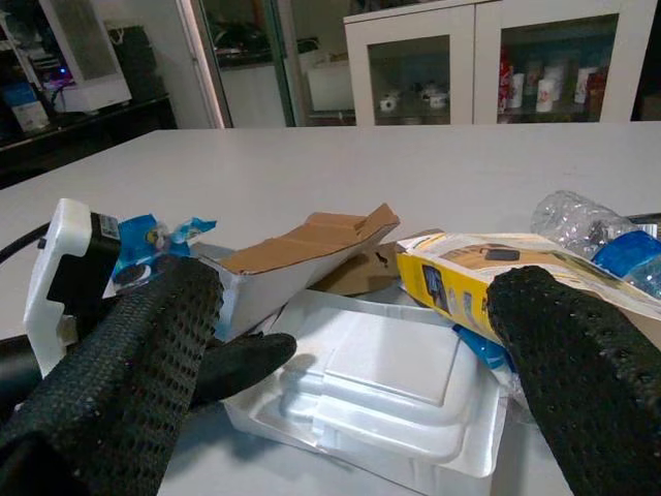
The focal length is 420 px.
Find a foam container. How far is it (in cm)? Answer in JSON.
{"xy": [382, 392], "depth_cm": 20.8}
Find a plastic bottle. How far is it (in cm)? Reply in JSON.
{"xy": [570, 219], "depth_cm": 28.9}
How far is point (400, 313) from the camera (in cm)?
25.9
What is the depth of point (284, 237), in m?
0.416
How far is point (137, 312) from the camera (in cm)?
7.0
